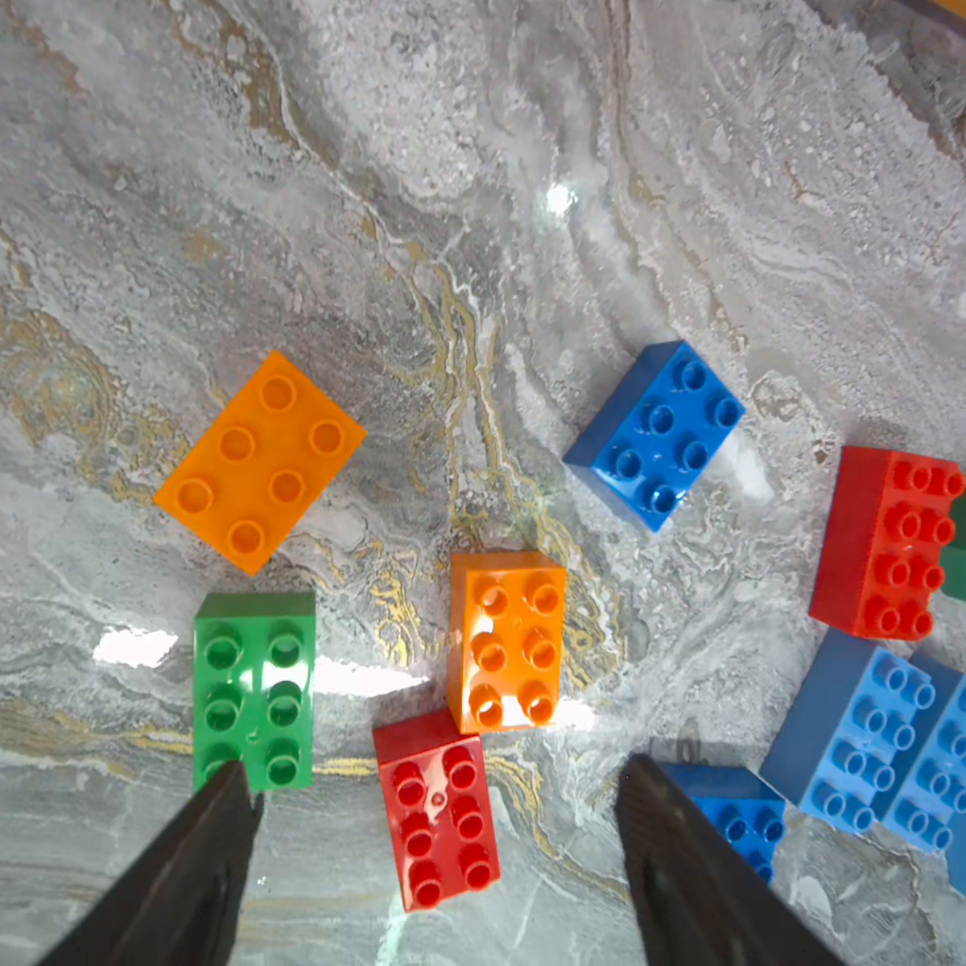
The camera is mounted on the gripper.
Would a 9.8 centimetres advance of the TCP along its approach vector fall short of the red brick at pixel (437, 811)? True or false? False.
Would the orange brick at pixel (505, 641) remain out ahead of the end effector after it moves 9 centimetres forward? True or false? False.
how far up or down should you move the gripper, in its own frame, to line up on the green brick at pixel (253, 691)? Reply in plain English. The TCP, moving up or down in gripper coordinates to center on the green brick at pixel (253, 691), needs to go 2.8 centimetres down.
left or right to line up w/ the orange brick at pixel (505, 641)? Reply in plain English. Should be right.
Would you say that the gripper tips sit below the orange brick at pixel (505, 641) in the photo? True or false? True.
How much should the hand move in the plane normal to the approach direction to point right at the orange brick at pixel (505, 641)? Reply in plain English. It's 2.0 centimetres to the right and 2.7 centimetres down.
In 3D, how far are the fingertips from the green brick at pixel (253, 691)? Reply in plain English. That's about 7.3 centimetres.
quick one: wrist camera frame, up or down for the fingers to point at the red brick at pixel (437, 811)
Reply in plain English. Should be down.
